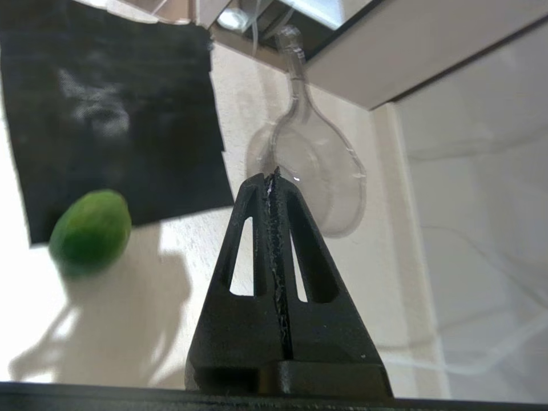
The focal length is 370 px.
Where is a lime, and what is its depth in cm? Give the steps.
Pixel: (91, 231)
Edge pixels: (52, 258), (129, 211)
Size in the image = sqrt((129 - 52)^2 + (258 - 211)^2) = 90 px
Physical size ≈ 7.8 cm
Distance from the camera = focal length * physical size / size in the image = 370 * 7.8 / 90 = 32.1 cm
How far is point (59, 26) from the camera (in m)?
0.43
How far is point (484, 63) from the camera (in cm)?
62.5
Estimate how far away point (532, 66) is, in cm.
56.2
